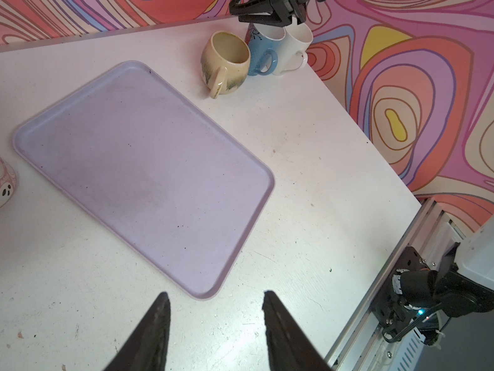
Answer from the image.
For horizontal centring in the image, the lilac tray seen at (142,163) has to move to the right.
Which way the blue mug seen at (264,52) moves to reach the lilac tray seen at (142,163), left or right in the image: left.
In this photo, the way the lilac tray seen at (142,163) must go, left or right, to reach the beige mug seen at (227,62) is right.
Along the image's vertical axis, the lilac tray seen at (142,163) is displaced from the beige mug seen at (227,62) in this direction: down.
